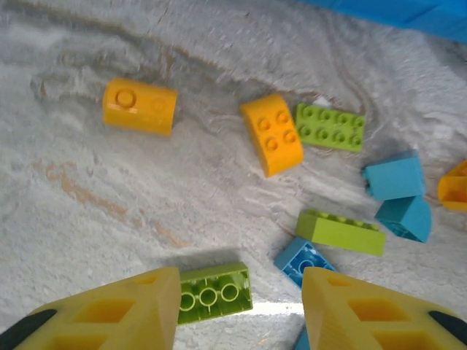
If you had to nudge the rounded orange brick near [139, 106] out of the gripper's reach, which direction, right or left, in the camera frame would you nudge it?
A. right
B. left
B

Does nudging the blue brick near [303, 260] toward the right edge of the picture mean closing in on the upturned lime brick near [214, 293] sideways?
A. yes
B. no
B

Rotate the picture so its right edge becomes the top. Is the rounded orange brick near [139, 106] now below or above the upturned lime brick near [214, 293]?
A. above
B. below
B

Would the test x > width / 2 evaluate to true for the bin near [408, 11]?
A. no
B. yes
B

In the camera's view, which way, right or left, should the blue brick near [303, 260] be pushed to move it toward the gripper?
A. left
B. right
A

